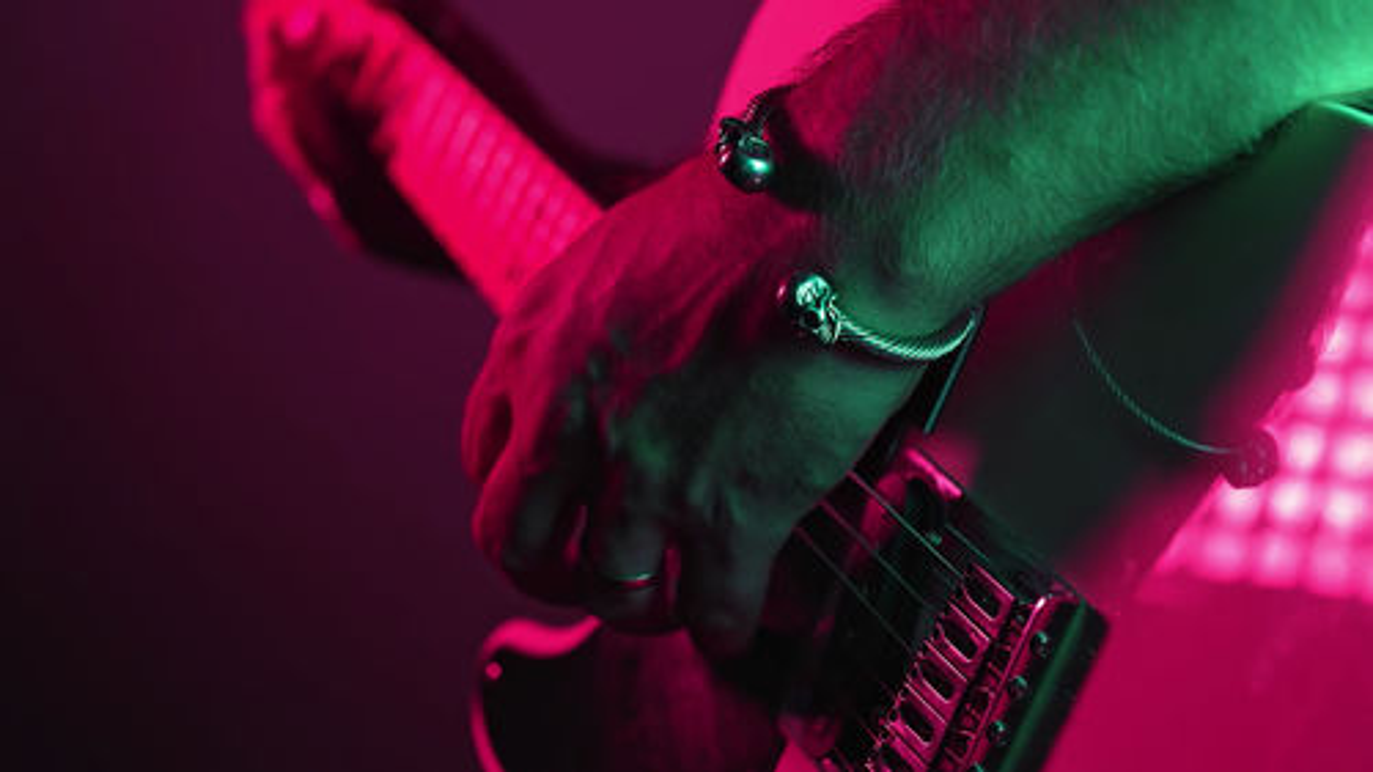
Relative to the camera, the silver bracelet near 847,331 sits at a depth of 373 millimetres.
